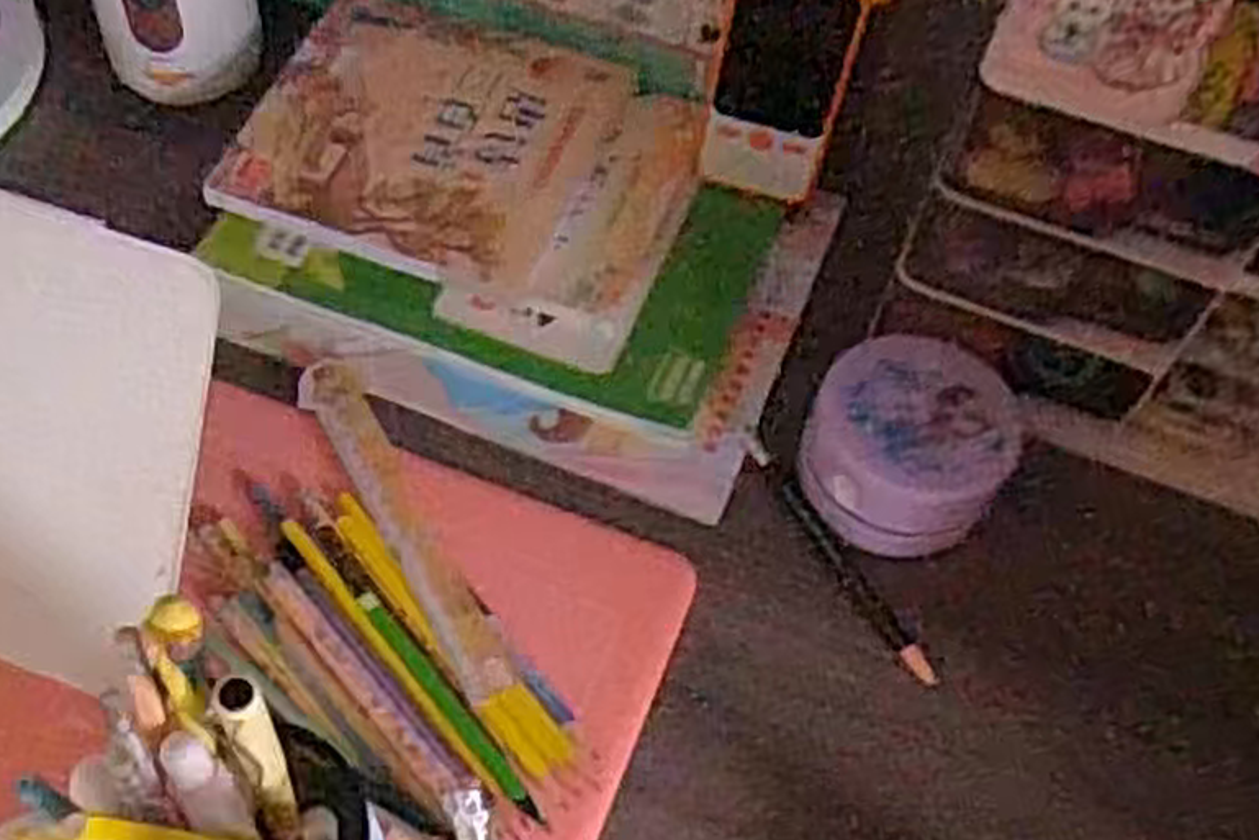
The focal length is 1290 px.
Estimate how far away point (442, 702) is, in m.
0.503
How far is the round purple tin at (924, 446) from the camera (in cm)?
55.1
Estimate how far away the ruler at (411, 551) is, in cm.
56.4
